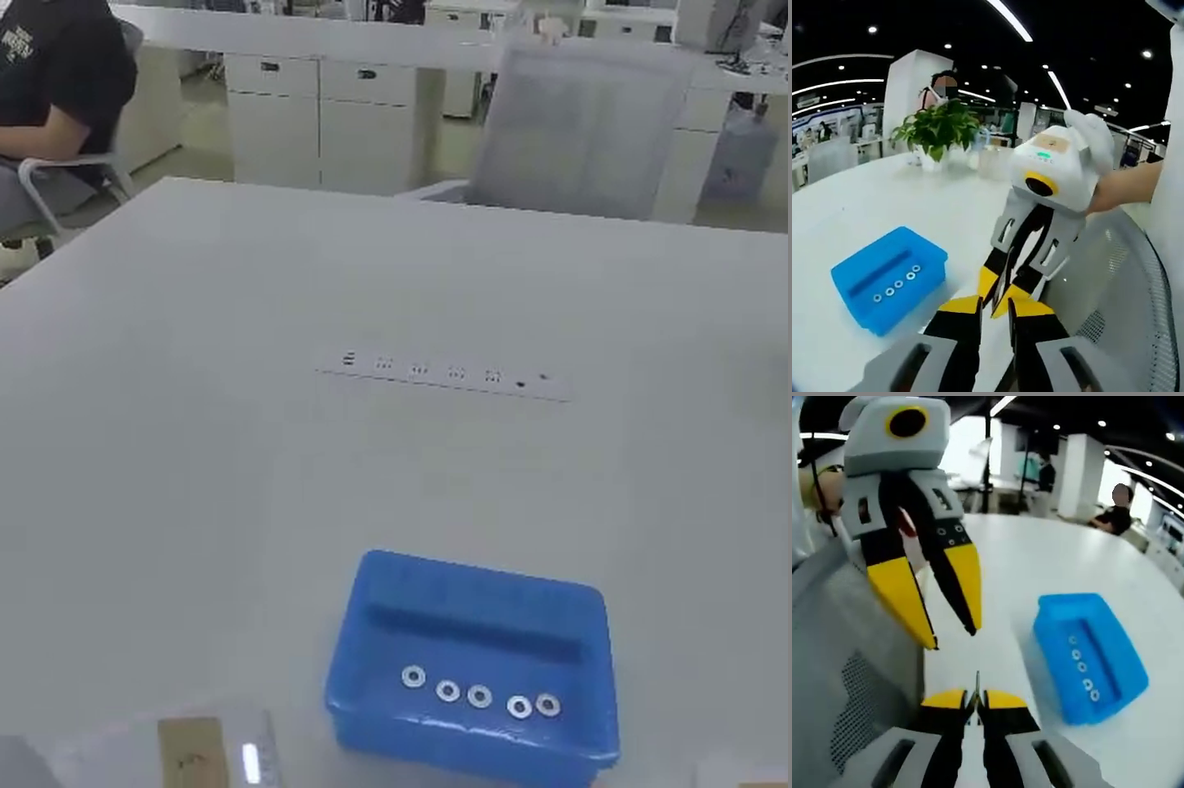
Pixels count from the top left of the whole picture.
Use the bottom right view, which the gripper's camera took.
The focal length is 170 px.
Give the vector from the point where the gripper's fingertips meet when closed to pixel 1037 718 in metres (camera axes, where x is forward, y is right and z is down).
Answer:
(0.027, 0.064, 0.066)

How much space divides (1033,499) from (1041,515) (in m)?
0.265

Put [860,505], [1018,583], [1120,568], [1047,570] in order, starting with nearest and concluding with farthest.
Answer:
[860,505]
[1018,583]
[1047,570]
[1120,568]

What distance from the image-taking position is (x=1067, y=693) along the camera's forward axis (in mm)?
151

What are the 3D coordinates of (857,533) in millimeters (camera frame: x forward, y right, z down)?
(67, -66, -32)

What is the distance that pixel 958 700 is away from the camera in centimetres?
7.8

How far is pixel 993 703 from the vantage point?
3.13 inches

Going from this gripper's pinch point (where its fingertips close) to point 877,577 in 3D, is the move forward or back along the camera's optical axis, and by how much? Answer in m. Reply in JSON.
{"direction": "back", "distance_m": 0.056}

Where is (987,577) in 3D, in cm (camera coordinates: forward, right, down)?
(32.8, -0.1, -2.7)

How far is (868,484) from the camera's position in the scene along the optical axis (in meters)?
0.075

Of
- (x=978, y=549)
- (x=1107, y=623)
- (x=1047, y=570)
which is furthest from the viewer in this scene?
(x=978, y=549)

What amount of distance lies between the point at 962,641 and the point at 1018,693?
97 millimetres

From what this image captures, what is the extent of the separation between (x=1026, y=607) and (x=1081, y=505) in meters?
3.931

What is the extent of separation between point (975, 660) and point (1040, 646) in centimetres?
9.1

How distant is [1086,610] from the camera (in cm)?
25.4

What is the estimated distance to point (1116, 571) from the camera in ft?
1.444

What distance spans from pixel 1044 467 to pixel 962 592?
242.9 centimetres

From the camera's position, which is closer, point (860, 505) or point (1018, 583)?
point (860, 505)

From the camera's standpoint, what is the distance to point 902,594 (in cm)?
6.8

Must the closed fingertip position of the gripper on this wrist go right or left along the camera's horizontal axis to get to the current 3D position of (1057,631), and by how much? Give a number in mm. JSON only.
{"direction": "right", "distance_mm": 86}

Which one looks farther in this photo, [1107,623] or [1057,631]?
[1107,623]

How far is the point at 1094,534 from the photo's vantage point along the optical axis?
0.712 metres

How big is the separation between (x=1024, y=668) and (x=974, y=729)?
9.4 centimetres

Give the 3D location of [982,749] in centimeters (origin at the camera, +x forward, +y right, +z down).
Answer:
(11.7, -0.1, 15.5)

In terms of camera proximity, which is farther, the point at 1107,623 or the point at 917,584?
the point at 1107,623

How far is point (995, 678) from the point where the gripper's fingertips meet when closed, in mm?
70

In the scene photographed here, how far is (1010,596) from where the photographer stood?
0.961 ft
